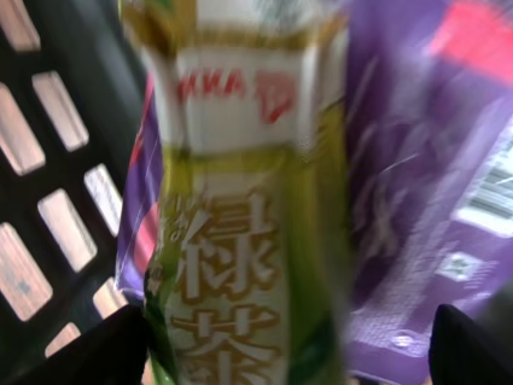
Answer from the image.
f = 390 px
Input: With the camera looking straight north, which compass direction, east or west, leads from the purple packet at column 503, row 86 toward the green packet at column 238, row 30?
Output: west
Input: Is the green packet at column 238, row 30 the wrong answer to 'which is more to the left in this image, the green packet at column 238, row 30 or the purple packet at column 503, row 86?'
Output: no
